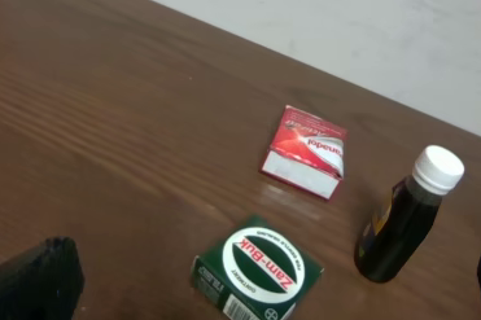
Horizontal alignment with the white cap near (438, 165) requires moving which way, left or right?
Right
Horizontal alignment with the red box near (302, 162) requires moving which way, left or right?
Right
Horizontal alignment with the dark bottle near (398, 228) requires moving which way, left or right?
Right
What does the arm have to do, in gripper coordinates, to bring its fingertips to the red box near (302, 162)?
Right: 0.027 m / down: 0.132 m / forward: 0.237 m
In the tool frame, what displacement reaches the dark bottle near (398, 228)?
Right: 0.091 m / down: 0.136 m / forward: 0.159 m
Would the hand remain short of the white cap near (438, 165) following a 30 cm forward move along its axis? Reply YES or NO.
NO
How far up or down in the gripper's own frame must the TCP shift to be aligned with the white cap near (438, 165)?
Down: 0.084 m
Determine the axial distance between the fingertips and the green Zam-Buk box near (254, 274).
0.116 m
